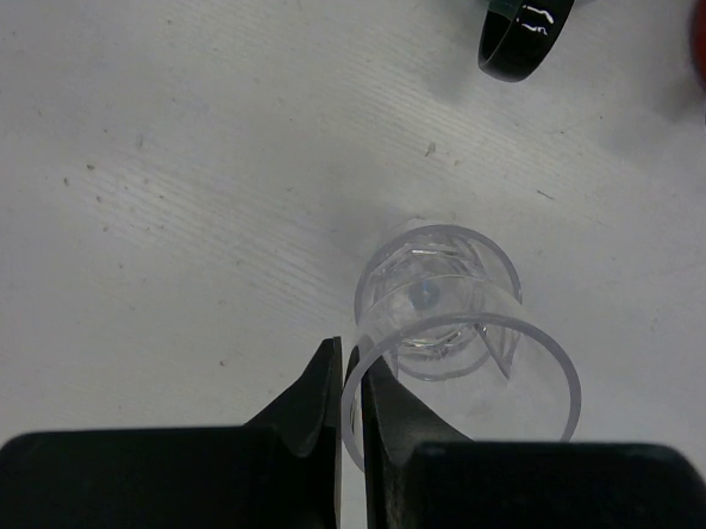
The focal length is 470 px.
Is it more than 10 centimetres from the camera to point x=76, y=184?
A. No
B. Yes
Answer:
B
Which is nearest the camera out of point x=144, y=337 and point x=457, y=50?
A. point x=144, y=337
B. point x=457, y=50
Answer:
B
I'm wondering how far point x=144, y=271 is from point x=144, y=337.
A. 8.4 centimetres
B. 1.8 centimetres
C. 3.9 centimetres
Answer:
C
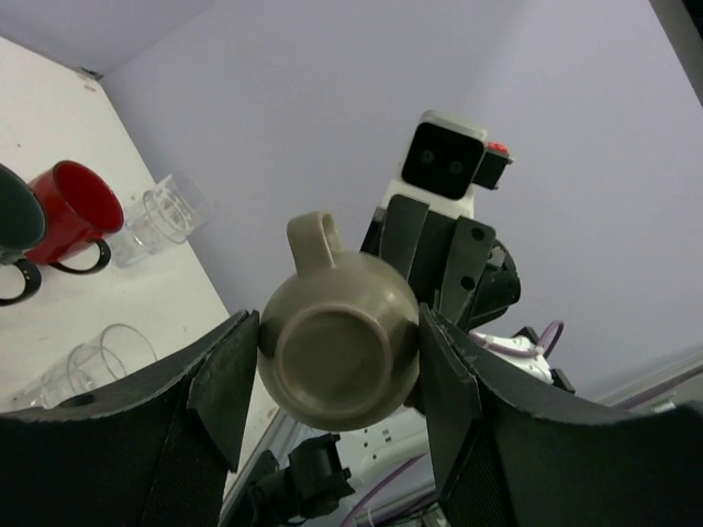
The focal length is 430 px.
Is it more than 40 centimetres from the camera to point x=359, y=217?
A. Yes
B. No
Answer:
A
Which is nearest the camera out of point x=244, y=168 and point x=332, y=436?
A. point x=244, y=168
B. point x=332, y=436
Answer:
B
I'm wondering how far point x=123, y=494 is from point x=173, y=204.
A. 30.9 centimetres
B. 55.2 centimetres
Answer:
B
